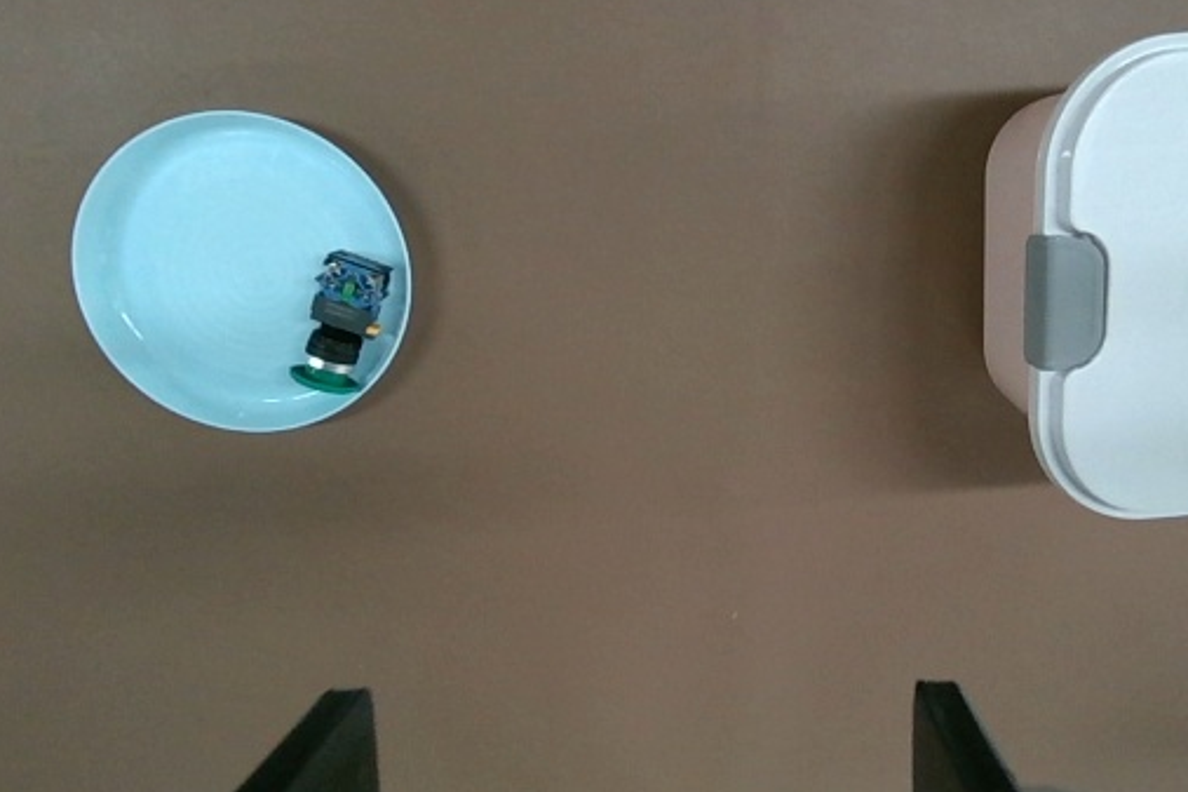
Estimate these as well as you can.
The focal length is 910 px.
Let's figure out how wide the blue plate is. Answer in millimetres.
183
